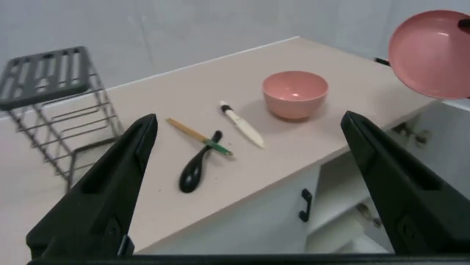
Edge to edge, how wide is the bowl located at (x=294, y=88), in m? Answer: Approx. 0.126 m.
What's the length of the vector from the bowl located at (x=294, y=88) to the black utensil located at (x=189, y=179), in m? Answer: Approx. 0.349 m.
what is distance of the bowl located at (x=294, y=88) to the camera
Measure in m. Answer: Approx. 0.591 m.
